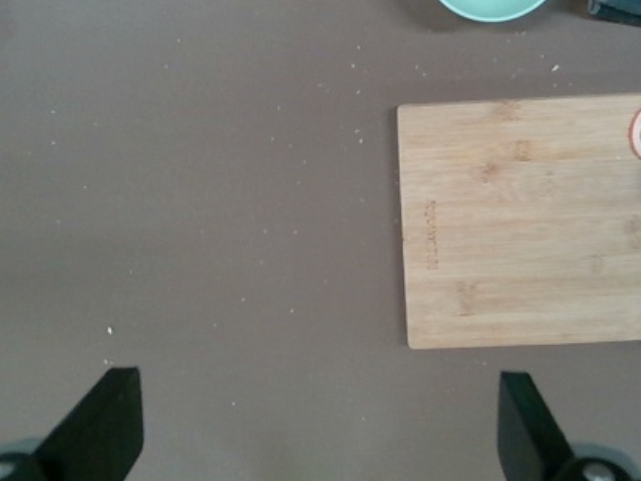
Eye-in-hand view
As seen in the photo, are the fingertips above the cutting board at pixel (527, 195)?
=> No.
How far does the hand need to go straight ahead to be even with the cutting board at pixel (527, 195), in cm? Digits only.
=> 38.5
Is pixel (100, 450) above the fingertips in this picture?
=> No.
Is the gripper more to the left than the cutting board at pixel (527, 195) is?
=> Yes.
